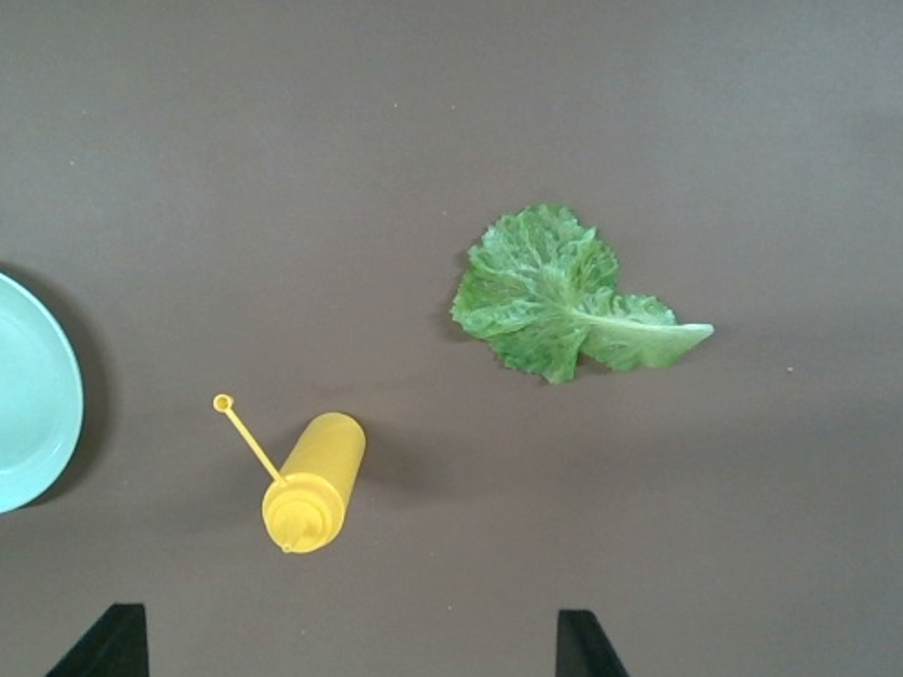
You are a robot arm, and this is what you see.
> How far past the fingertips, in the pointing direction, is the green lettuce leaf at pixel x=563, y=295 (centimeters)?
Approx. 33.5 cm.
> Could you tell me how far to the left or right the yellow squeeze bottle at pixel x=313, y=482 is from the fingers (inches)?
Left: 1.5 in.
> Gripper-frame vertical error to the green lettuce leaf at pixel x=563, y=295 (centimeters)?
Up: 7.3 cm.
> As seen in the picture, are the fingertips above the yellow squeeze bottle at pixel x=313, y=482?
No.
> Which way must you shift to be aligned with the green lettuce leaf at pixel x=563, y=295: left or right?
Right.
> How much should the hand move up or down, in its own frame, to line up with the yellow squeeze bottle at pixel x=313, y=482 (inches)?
Down: 1.2 in.
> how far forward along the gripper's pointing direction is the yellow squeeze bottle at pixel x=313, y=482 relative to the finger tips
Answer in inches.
Approx. 9.1 in.
